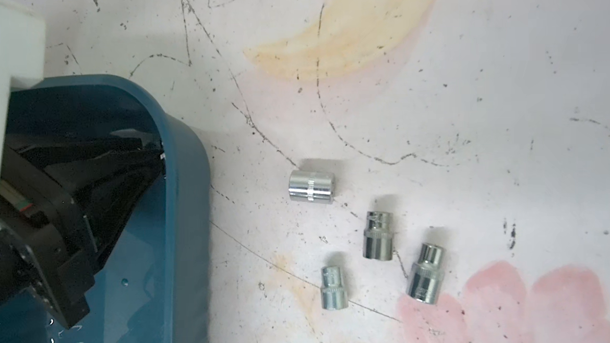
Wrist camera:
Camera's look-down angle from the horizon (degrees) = 77
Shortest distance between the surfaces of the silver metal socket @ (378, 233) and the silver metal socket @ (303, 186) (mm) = 23
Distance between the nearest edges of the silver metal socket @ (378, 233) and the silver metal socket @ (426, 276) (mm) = 13
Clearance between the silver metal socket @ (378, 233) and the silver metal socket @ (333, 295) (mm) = 18
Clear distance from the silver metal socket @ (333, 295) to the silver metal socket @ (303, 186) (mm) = 37
